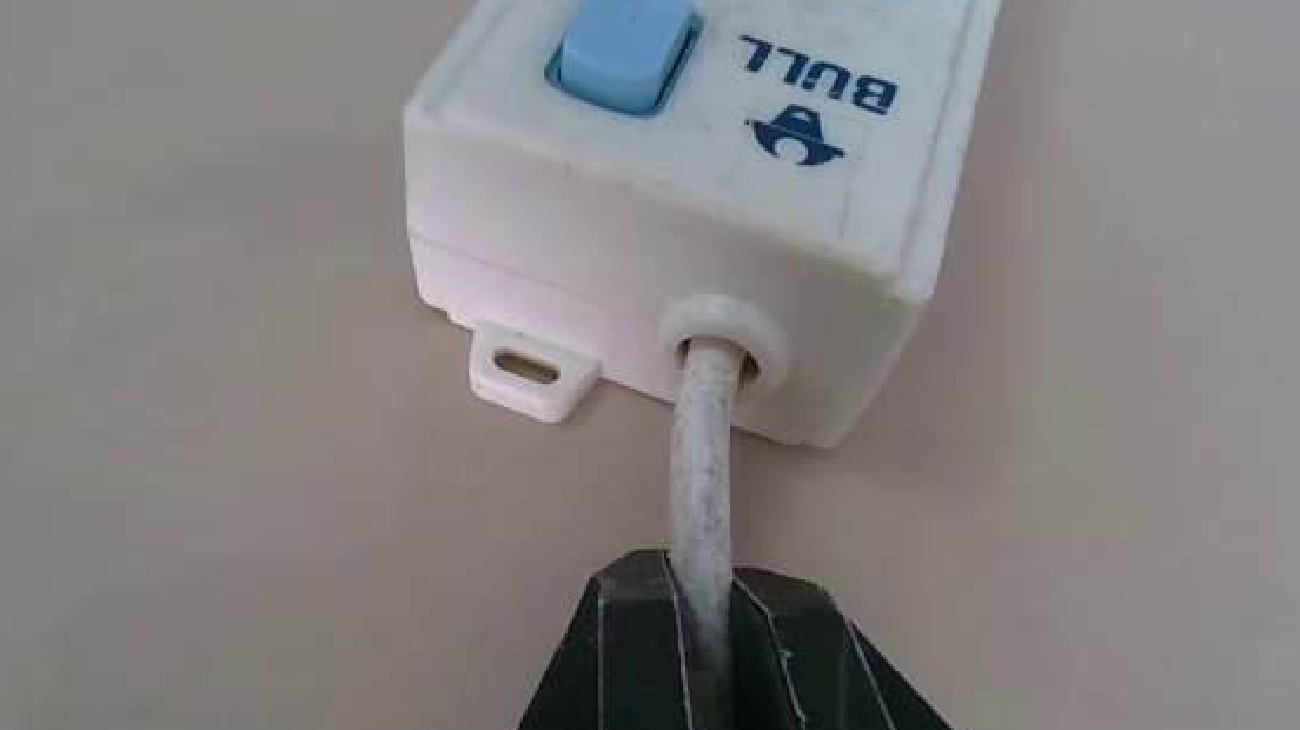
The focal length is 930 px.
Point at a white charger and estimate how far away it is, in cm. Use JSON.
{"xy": [679, 137], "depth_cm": 9.7}
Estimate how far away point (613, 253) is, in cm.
10.1
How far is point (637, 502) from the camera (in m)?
0.12
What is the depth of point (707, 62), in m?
0.10
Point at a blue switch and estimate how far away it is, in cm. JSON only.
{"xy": [632, 29], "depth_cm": 9.9}
